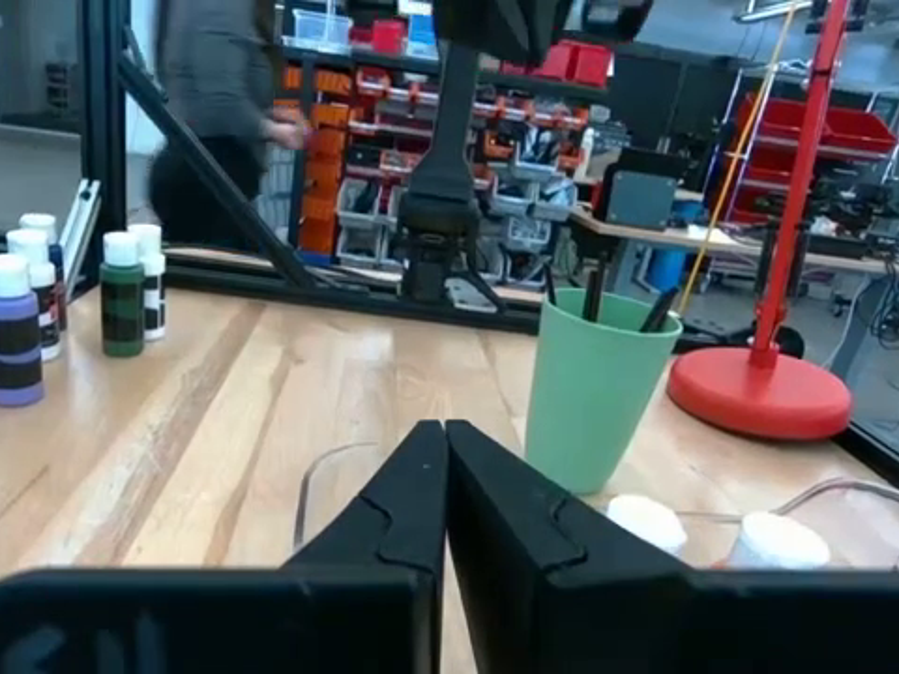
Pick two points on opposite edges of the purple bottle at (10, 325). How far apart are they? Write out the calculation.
Actual size ≈ 9.9 cm
Opposite edges: (2, 256), (20, 404)
Size in pixels = √((20 - 2)² + (404 - 256)²) = 149 px
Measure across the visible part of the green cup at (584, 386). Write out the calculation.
Actual size ≈ 7.1 cm
Opposite edges: (536, 365), (644, 413)
Size in pixels = √((644 - 536)² + (413 - 365)²) = 118 px
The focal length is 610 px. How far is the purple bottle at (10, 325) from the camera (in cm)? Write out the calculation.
Distance = focal length · actual size / size in pixels = 610 · 9.9 / 149 = 40.5 cm
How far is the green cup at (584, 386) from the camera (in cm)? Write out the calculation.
Distance = focal length · actual size / size in pixels = 610 · 7.1 / 118 = 36.7 cm
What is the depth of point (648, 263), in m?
3.68
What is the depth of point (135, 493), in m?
0.34
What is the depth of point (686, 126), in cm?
418.5
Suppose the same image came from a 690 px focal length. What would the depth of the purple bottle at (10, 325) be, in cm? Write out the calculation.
Distance = focal length · actual size / size in pixels = 690 · 9.9 / 149 = 45.8 cm
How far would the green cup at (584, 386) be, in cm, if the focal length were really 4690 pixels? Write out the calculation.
Distance = focal length · actual size / size in pixels = 4690 · 7.1 / 118 = 282.2 cm
